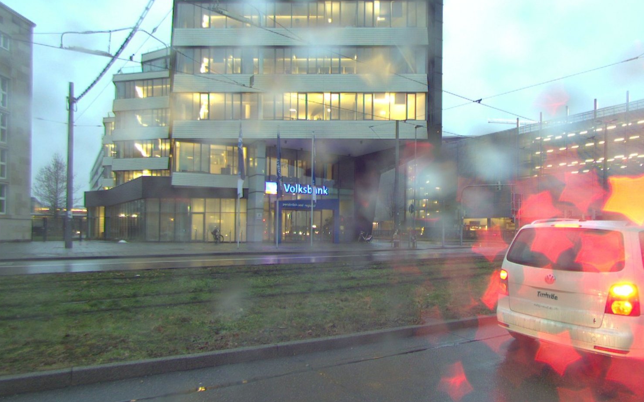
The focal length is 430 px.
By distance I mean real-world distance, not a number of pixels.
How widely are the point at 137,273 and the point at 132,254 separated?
6.76 m

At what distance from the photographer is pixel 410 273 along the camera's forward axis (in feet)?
41.3

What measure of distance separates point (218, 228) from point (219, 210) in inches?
62.3

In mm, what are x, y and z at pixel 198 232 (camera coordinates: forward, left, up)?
(38332, 11006, -2691)

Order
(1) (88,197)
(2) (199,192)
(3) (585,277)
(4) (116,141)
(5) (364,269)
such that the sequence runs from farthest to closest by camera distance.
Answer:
(4) (116,141) > (1) (88,197) > (2) (199,192) > (5) (364,269) > (3) (585,277)

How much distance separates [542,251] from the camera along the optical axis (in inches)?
190

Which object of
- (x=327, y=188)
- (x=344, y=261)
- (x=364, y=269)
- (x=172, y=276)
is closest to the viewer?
(x=172, y=276)

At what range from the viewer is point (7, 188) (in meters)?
30.0

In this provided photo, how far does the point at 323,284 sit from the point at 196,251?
1113cm

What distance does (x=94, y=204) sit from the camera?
176ft

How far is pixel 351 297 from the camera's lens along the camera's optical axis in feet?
25.8

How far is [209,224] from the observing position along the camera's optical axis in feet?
126

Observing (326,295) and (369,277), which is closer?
(326,295)

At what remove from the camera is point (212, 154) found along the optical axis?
37036mm

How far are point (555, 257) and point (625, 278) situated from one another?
677mm

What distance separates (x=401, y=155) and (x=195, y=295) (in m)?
24.9

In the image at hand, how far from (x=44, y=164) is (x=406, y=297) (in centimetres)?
8105

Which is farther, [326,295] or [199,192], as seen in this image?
[199,192]

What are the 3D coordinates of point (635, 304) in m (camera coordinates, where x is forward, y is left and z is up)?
(4.15, -3.12, -0.99)

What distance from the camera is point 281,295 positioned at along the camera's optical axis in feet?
26.6

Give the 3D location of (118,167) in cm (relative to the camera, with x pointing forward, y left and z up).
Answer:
(5546, 2591, 407)

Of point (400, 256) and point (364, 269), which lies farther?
point (400, 256)

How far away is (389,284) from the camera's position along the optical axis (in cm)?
995
